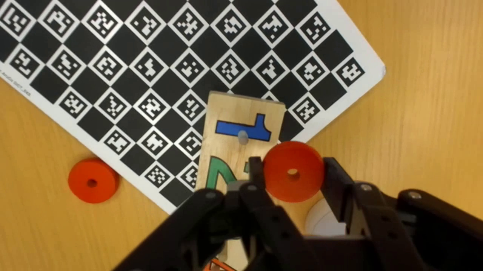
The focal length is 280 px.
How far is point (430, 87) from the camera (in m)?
0.222
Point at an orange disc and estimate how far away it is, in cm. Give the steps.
Position in the image: (285, 180)
Edges: (293, 141), (293, 202)
Span in the image = 202 - 141 = 61 px
Actual span ≈ 3.6 cm
Distance from the camera = focal length × actual span / span in the image = 280 × 3.6 / 61 = 16.5 cm
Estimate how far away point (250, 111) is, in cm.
18.9
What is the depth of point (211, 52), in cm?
18.9
